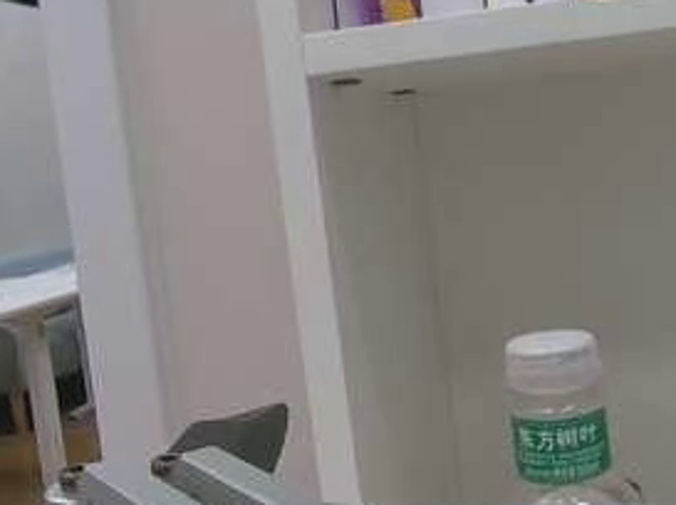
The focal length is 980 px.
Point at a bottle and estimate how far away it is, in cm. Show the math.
Position in the image: (565, 456)
Endpoints: (512, 438), (605, 411)
Span in pixels = sqrt((605 - 512)^2 + (438 - 411)^2) = 97 px
Real span: about 4.1 cm
Distance = focal length * real span / span in pixels = 980 * 4.1 / 97 = 41.4 cm
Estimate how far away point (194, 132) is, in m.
0.689
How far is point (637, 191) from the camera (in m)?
0.644
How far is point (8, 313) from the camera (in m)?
2.751
